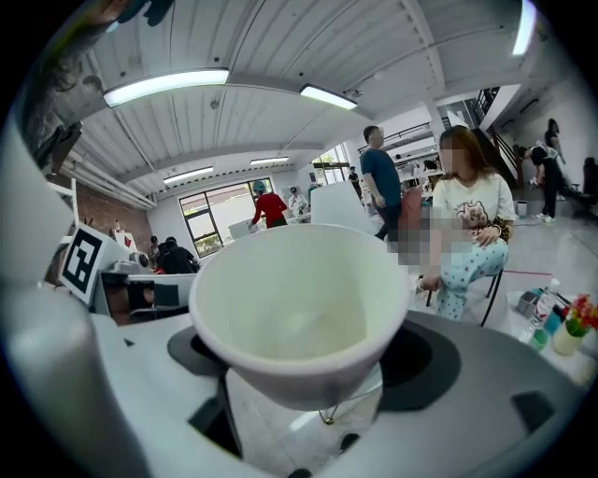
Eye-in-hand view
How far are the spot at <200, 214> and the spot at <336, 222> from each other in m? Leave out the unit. 5.09
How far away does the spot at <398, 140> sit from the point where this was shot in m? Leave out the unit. 2.27
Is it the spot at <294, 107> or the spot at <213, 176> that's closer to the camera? spot at <294, 107>
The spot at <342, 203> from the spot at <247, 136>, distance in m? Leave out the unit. 3.34
